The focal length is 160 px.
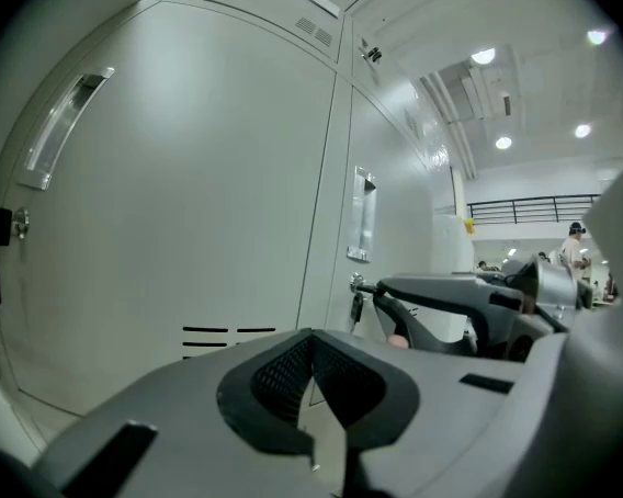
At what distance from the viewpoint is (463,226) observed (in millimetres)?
361

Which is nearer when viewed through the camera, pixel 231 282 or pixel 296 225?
pixel 231 282

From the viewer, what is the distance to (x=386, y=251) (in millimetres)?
210

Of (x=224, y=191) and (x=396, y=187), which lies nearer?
(x=224, y=191)

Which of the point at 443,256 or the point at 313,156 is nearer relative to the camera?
the point at 313,156

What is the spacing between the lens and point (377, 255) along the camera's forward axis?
0.649 feet

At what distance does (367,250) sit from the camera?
0.606 ft

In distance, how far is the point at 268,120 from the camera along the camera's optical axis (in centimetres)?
11.4

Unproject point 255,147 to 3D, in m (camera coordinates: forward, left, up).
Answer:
(0.110, 0.043, 0.077)

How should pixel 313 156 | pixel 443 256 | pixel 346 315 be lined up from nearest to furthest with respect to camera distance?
pixel 313 156 < pixel 346 315 < pixel 443 256

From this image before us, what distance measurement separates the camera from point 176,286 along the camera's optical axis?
0.271 feet

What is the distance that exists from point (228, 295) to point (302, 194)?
9.6 centimetres

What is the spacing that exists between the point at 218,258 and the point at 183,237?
0.025 meters

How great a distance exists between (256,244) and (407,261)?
0.240 meters

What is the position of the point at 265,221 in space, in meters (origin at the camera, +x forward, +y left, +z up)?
(0.117, 0.033, 0.020)

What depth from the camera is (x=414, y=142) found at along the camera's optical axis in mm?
302

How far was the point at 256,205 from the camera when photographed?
0.368ft

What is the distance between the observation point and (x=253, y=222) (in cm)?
11.2

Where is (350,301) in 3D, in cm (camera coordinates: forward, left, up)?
(16.9, -4.1, -5.5)

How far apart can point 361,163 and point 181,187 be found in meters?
0.184

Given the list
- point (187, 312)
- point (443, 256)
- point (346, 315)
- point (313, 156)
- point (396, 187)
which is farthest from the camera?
point (443, 256)

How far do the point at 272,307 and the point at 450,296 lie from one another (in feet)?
0.419

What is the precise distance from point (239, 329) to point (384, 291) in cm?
12.6
